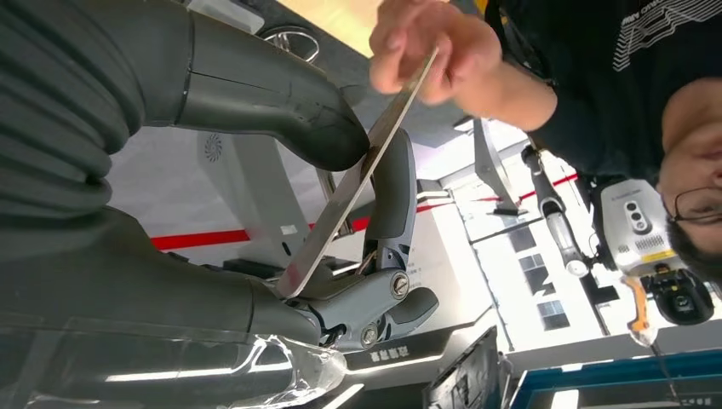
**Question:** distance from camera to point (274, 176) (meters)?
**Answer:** About 1.26 metres.

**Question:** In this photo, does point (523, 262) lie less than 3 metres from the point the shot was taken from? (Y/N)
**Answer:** N.

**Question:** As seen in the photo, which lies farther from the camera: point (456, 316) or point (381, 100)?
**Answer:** Point (456, 316).

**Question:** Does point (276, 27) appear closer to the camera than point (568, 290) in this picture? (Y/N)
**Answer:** Y.

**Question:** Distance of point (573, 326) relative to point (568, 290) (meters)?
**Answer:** About 0.52 metres.

